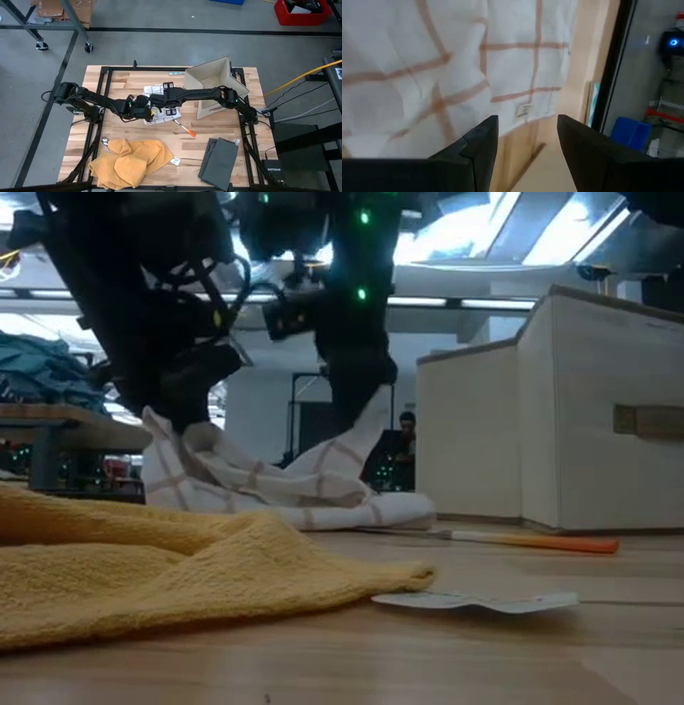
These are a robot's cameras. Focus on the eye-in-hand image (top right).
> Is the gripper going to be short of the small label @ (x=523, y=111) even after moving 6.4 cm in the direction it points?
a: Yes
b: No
a
